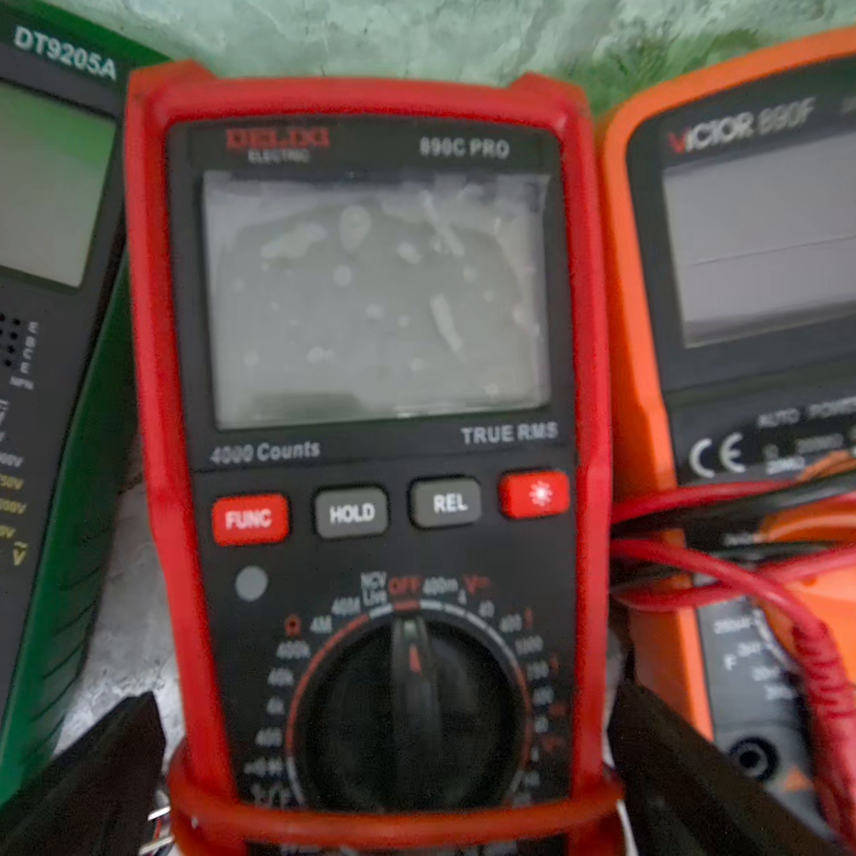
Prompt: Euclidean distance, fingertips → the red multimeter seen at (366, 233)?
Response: 3.3 inches

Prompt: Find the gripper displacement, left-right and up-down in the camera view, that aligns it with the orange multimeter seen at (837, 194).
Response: Right 3.3 inches, up 3.4 inches

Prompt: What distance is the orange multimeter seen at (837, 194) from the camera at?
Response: 3.5 inches

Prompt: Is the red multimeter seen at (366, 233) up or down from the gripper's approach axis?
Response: Up

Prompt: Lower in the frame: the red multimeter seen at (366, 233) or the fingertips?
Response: The fingertips

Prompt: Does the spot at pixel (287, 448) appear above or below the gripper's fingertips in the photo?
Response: Above

